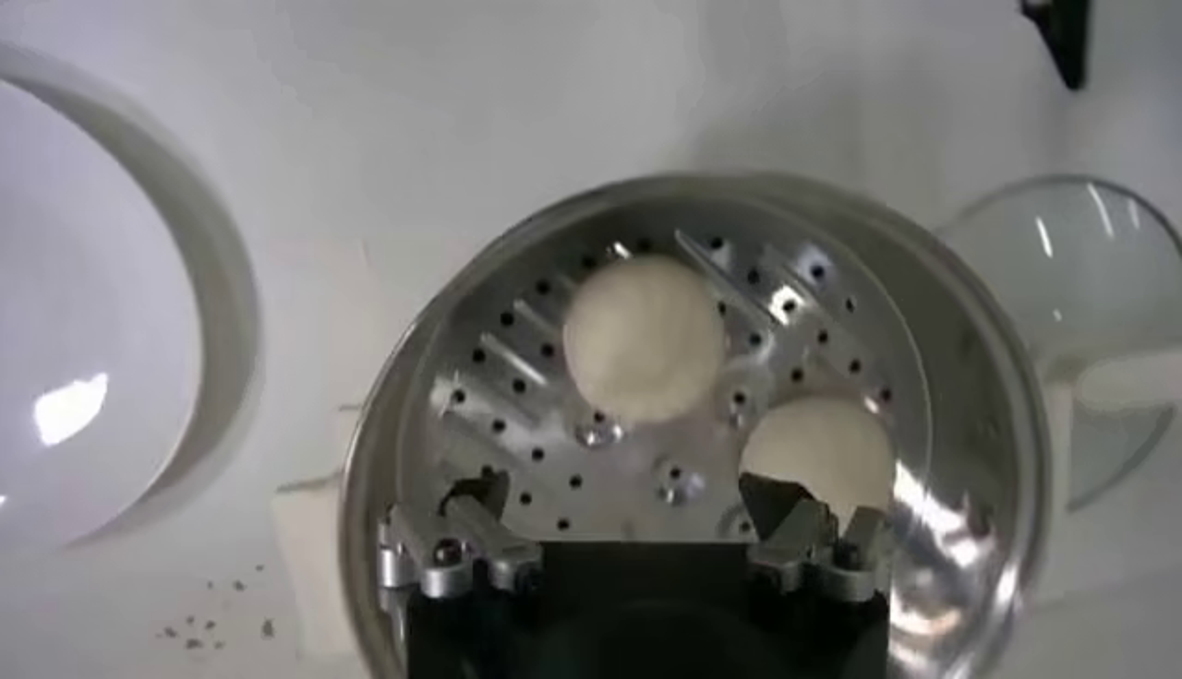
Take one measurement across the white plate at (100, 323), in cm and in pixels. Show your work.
True span ≈ 25.3 cm
Opposite edges: (101, 148), (101, 526)
Span in the image = 526 - 148 = 378 px
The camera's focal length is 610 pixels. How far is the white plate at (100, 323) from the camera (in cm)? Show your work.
Depth = focal length * true span / span in the image = 610 * 25.3 / 378 = 40.8 cm
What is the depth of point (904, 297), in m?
0.294
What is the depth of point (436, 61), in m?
0.400
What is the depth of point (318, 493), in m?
0.254
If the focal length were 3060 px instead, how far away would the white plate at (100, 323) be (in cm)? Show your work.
Depth = focal length * true span / span in the image = 3060 * 25.3 / 378 = 204.8 cm
